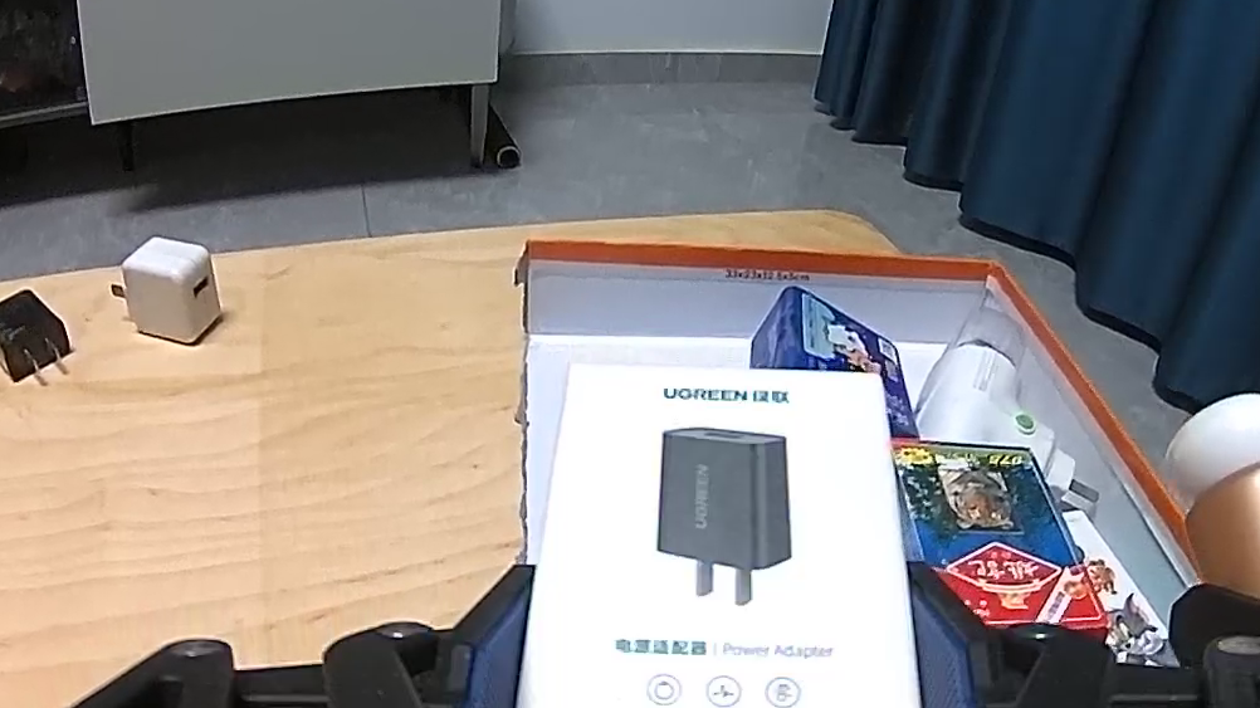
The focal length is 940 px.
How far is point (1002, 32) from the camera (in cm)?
150.2
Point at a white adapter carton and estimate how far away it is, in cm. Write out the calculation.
Location: (724, 557)
Opposite edges: (533, 586), (906, 595)
Span in the image = √((906 - 533)² + (595 - 586)²) = 373 px
True span ≈ 5.6 cm
Distance from the camera = focal length × true span / span in the image = 940 × 5.6 / 373 = 14.1 cm
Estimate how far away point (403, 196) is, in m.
1.379
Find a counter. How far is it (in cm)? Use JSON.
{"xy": [94, 519], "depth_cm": 30.4}
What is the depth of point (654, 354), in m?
0.440
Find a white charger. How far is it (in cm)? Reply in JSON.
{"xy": [172, 294], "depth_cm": 38.2}
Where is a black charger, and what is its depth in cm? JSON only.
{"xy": [19, 338], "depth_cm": 35.2}
